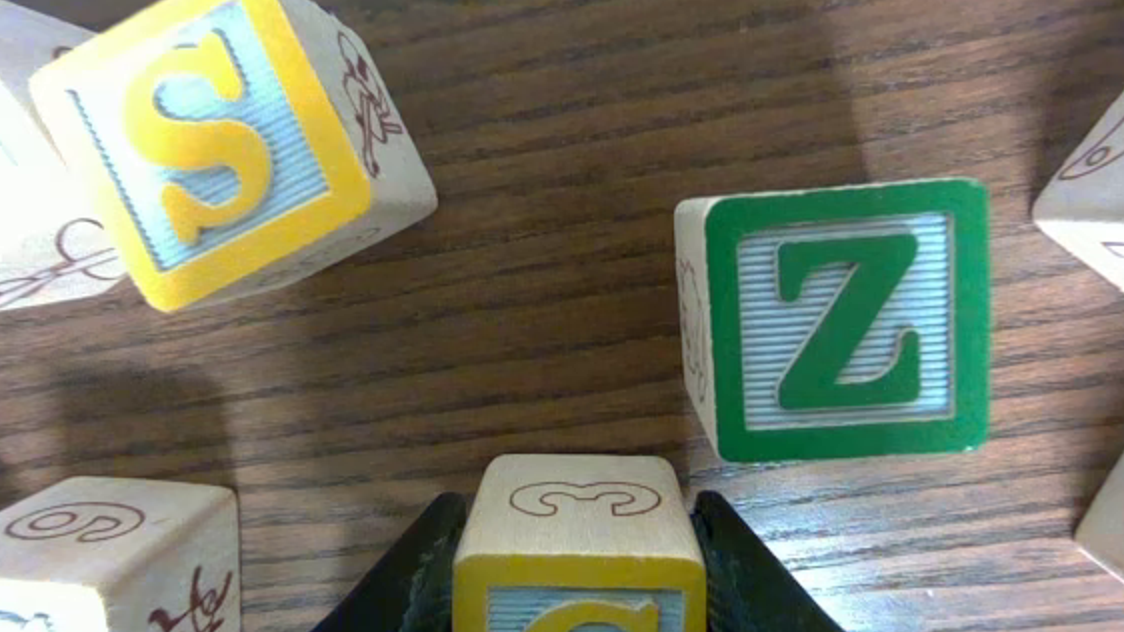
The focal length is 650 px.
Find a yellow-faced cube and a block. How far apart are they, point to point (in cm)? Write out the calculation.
Yellow-faced cube: pixel (577, 559), depth ≈ 7.1 cm
Block: pixel (835, 275), depth ≈ 6.8 cm
Difference across the image ≈ 4.1 cm
Depth difference = 7.1 − 6.8 = 0.3 cm
Total distance = √(difference across the image² + depth difference²) = √(4.1² + 0.3²) = 4.1 cm
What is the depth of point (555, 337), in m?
0.101
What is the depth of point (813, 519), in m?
0.103
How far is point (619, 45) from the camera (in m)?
0.095
